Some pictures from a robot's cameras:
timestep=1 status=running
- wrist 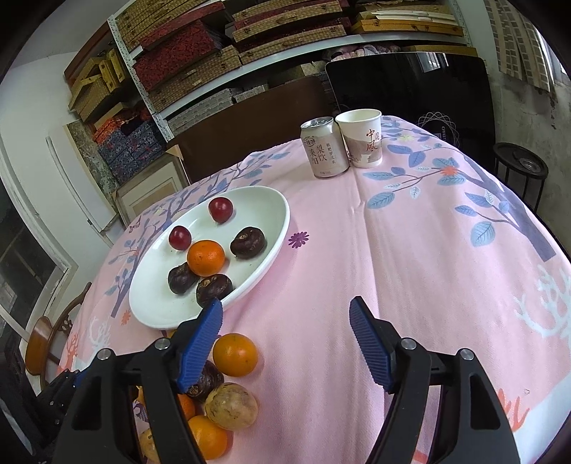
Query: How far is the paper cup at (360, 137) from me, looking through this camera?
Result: ~284 millimeters
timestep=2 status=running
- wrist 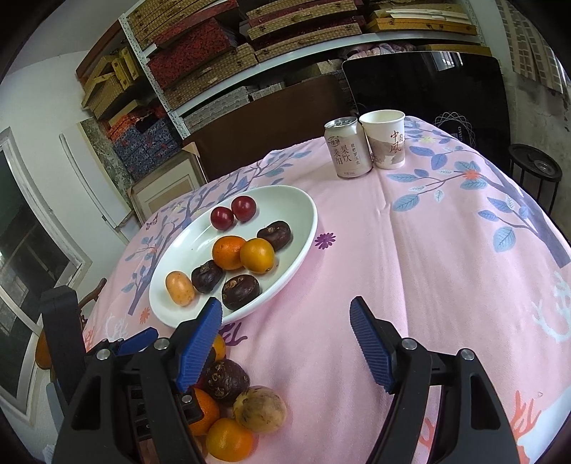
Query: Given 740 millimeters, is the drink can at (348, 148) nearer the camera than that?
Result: yes
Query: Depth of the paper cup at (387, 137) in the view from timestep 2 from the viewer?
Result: ~269 millimeters
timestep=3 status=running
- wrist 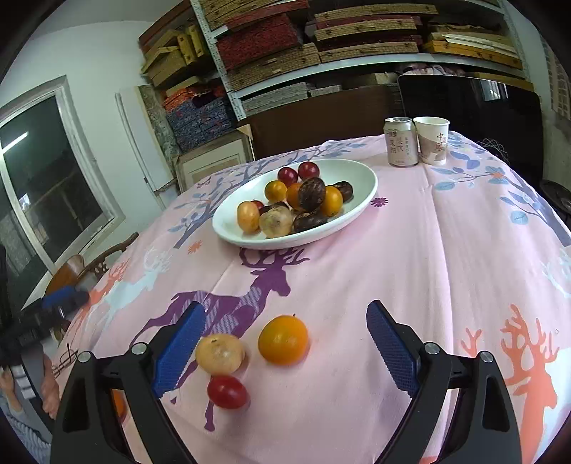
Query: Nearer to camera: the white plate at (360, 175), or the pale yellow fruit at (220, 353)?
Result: the pale yellow fruit
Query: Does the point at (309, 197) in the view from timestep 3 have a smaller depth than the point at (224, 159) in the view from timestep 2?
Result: yes
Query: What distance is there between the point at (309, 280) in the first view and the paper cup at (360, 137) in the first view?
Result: ~221 millimeters
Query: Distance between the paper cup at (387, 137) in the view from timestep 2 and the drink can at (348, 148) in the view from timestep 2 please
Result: ~63 millimeters
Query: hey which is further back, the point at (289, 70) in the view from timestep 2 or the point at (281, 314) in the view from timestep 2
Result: the point at (289, 70) in the view from timestep 2
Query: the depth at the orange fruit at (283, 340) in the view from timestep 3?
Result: ~147 millimeters
